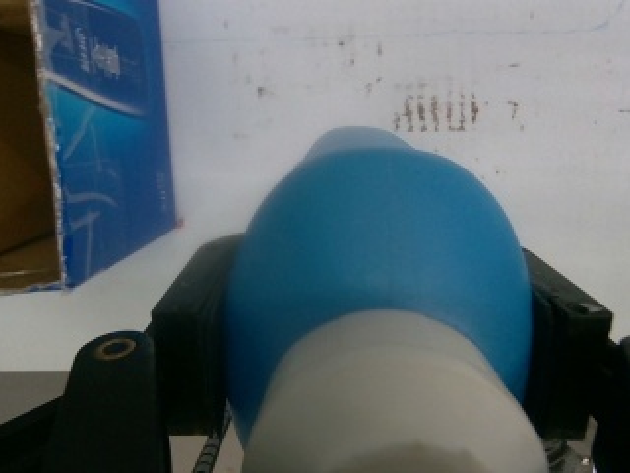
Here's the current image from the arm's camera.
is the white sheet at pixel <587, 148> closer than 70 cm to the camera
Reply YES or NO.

YES

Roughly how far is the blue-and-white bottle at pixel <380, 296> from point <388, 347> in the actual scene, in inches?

0.5

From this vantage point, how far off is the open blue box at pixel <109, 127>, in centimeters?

25.7

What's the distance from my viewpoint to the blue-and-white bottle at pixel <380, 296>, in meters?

0.069

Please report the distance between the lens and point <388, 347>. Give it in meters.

0.057

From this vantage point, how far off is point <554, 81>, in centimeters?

35.5

